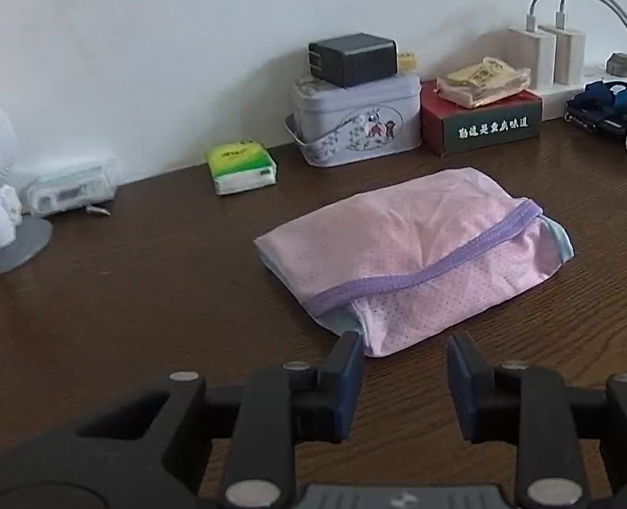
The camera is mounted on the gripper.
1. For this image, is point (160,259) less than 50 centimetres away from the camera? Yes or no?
yes
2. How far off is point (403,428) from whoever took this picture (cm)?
Depth: 21.9 centimetres.
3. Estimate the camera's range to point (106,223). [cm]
About 40.3 centimetres from the camera.
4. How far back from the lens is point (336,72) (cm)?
Approximately 41.0 centimetres.
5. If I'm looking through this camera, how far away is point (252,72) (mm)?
450 millimetres.
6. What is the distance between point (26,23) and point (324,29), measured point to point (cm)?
Looks like 27.6 centimetres.
